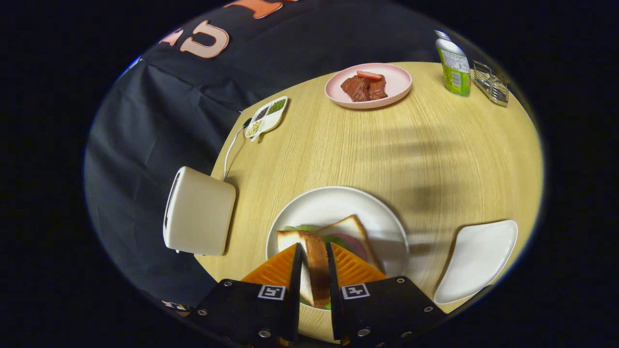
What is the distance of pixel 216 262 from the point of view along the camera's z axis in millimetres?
324

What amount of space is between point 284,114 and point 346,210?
35.7 cm

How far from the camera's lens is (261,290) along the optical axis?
0.061 meters

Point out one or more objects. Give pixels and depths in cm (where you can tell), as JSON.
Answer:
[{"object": "empty tray", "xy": [478, 258]}, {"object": "white plate", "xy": [338, 203], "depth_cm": 20.3}, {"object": "toaster", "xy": [198, 217], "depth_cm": 25.9}]

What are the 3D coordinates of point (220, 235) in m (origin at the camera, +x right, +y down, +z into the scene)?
(-0.213, 0.146, 0.300)

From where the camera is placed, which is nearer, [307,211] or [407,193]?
[407,193]

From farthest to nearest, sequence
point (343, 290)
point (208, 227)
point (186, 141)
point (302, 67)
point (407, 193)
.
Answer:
point (186, 141)
point (302, 67)
point (208, 227)
point (407, 193)
point (343, 290)

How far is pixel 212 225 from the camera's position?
0.939 feet

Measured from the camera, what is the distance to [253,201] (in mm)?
320

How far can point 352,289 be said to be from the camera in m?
0.063

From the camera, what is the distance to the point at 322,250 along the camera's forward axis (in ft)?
0.421

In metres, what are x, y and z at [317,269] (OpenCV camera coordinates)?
(0.004, 0.085, 0.113)

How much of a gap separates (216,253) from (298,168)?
0.299 meters

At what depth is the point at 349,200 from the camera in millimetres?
195

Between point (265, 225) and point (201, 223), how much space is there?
15.0 centimetres

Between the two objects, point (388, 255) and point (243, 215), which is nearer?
point (388, 255)

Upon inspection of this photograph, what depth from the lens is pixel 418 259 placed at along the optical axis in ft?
0.440

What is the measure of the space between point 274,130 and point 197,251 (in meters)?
0.393
